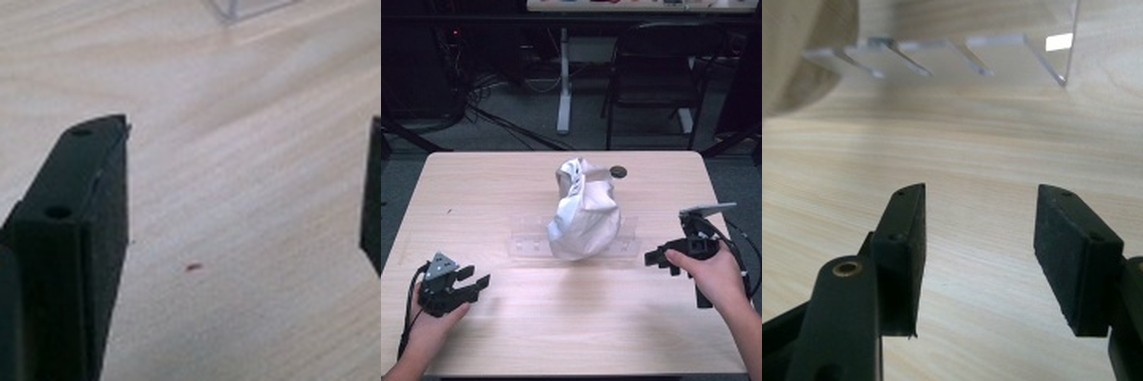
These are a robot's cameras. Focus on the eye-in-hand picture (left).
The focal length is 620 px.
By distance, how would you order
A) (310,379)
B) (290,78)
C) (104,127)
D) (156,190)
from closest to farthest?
(104,127)
(310,379)
(156,190)
(290,78)

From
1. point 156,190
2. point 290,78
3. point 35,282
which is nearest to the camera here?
point 35,282

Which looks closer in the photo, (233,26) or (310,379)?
(310,379)

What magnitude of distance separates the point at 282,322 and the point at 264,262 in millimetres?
15

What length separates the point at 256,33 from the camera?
0.186m

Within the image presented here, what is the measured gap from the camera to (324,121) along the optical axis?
171 millimetres

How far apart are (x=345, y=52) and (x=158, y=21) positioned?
5.7 cm

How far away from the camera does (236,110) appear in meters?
0.170

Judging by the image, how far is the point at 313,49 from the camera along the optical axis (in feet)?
0.605

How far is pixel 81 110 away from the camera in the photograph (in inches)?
6.52

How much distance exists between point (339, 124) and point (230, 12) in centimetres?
4.7

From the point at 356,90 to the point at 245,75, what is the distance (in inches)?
1.29

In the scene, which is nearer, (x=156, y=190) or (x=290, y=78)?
(x=156, y=190)

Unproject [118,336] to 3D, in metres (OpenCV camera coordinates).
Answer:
(-0.015, 0.031, 0.136)

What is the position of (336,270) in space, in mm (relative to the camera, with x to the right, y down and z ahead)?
(35, 19, 148)

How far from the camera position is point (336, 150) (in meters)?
0.166

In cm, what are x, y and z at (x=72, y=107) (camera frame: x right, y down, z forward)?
(-3.1, -2.2, 16.6)

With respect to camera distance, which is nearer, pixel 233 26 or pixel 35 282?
pixel 35 282

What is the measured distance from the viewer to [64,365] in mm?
82

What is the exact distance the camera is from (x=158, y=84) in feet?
0.565

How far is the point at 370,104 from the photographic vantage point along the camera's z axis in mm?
176
